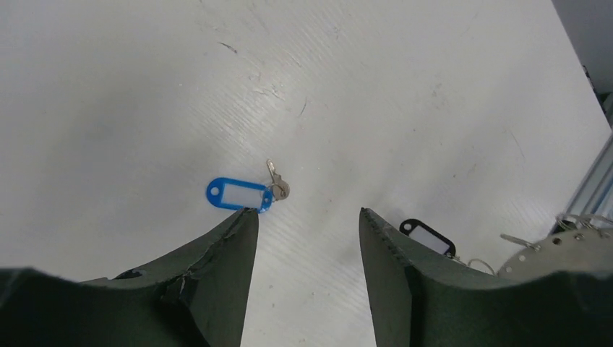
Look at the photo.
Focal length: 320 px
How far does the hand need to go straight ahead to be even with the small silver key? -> 7.0 centimeters
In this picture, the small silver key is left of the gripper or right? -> left
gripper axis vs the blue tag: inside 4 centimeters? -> no
